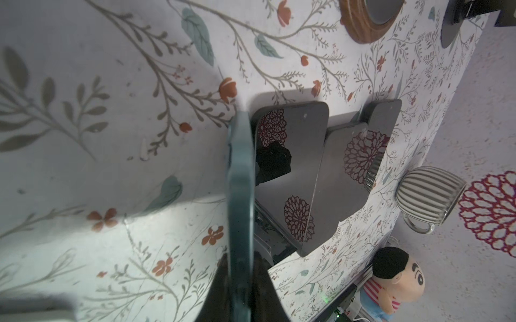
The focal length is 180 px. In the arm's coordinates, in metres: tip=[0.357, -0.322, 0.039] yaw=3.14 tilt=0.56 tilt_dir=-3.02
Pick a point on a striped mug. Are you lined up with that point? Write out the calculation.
Striped mug: at (430, 189)
Going straight down, the gripper lands at: (211, 218)
Error right in the image ≈ 0.400 m
Error up in the image ≈ -0.088 m, after correcting for the viewing angle (in raw pixels, the point is above the landing spot)
Image right, in the arm's axes = (cos(yaw), sin(yaw)) = (cos(3.14), sin(3.14)) = (-1.000, 0.002)
Image up, in the arm's axes = (-sin(yaw), cos(yaw)) = (-0.002, -1.000)
Move = error right * image right + error up * image up = 0.400 * (-1.000, 0.002) + (-0.088) * (-0.002, -1.000) = (-0.400, 0.089) m
New position = tip + move = (0.357, -0.322) + (-0.400, 0.089) = (-0.043, -0.233) m
Distance to move = sqrt((-0.400)^2 + 0.089^2) = 0.410 m
Lined up (within 0.02 m)? 0.410 >= 0.02, so no
